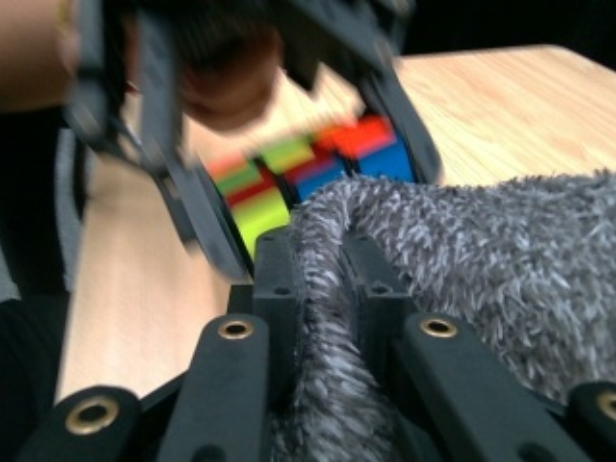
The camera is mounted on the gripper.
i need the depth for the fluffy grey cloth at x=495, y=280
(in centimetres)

Its depth is about 8.3 cm.

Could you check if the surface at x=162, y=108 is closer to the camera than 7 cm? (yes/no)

No

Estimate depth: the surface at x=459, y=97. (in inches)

Looks like 18.3 in.

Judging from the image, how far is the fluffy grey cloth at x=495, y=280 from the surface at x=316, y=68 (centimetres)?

Straight line: 11.9 cm.

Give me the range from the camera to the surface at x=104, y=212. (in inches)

I'd estimate 11.6 in.

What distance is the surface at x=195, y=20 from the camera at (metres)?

Close to 0.135 m.

